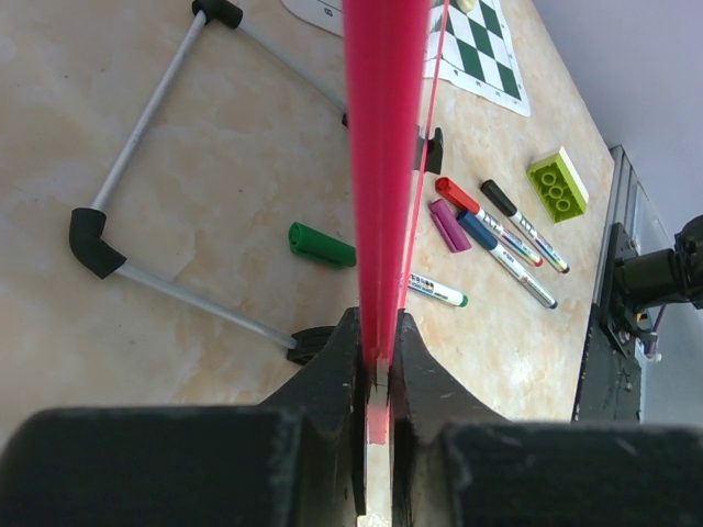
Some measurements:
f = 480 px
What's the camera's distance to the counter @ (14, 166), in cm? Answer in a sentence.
From where the picture was taken, the counter @ (14, 166) is about 16.9 cm away.
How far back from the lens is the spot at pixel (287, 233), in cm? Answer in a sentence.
The z-distance from the camera to the spot at pixel (287, 233) is 24.1 cm.
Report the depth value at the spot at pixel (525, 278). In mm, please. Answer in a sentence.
The depth of the spot at pixel (525, 278) is 390 mm.
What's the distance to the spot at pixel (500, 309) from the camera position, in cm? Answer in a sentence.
From the viewpoint of this photo, the spot at pixel (500, 309) is 36.3 cm away.
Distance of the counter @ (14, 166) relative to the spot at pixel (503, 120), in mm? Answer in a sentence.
The distance from the spot at pixel (503, 120) to the counter @ (14, 166) is 411 mm.
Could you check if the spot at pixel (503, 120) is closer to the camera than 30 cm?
No.
